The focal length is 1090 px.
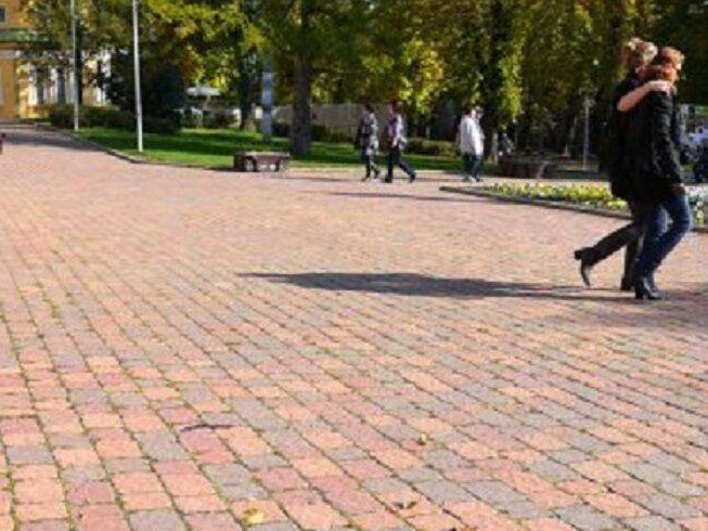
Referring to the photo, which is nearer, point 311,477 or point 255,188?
point 311,477

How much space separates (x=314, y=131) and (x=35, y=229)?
147ft

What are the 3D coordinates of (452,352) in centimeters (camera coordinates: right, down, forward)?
(58, 51, 646)

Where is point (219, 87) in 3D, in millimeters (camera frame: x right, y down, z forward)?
(-7657, -10202, 62626)

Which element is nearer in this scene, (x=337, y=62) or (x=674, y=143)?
(x=674, y=143)

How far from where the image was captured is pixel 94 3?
177ft

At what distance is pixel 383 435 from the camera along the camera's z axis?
4803mm

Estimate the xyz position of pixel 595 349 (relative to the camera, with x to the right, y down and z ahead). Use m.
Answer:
(1.47, 0.51, 6.60)

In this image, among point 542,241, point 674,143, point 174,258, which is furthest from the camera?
point 542,241

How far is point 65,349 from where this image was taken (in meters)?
6.33

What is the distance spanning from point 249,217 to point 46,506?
11.1m

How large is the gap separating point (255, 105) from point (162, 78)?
1407 centimetres

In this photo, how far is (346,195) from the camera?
1973 cm

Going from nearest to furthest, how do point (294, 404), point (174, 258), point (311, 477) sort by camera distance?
point (311, 477) → point (294, 404) → point (174, 258)

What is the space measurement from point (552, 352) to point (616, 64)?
2977cm

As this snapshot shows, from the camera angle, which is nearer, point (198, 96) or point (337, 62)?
point (337, 62)

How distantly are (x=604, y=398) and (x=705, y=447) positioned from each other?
831 millimetres

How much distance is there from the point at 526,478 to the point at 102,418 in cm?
192

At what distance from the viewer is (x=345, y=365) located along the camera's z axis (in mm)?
6070

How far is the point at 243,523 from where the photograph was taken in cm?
376

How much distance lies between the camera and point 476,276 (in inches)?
375

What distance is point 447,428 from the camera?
492 cm

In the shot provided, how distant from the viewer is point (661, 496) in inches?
161
